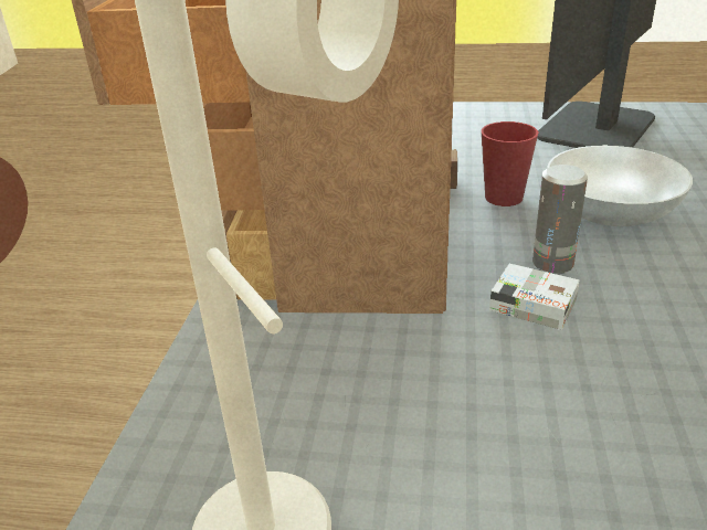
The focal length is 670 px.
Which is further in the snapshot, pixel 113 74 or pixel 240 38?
pixel 113 74

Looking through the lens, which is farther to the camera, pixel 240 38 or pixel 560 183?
pixel 560 183

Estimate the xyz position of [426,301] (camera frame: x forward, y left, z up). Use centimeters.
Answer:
(79.9, -8.8, -4.4)

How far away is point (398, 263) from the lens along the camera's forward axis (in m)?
0.772

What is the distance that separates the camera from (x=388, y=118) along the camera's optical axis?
67.9 centimetres

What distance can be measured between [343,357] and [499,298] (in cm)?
20.0

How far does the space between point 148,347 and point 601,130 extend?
1.602 m

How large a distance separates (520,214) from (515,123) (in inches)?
5.62

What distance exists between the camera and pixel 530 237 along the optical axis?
3.101 feet

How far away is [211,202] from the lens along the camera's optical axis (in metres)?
0.383

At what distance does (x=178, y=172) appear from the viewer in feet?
1.212

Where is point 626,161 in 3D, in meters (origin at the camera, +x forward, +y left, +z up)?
(1.039, -0.425, 0.161)

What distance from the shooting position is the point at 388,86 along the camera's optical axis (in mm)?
661

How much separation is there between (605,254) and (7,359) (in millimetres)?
2009

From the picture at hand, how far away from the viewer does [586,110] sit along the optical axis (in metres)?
1.325

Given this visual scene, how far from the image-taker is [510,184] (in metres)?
1.002

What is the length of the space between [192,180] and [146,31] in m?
0.081

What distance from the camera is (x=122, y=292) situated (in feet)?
8.255

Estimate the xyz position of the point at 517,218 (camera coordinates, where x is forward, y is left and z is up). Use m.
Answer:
(0.995, -0.244, 0.070)

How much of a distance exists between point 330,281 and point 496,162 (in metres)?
0.351

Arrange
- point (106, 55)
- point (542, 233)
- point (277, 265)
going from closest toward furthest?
1. point (106, 55)
2. point (277, 265)
3. point (542, 233)

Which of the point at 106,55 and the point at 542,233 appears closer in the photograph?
the point at 106,55

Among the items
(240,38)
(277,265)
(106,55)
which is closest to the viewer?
(240,38)
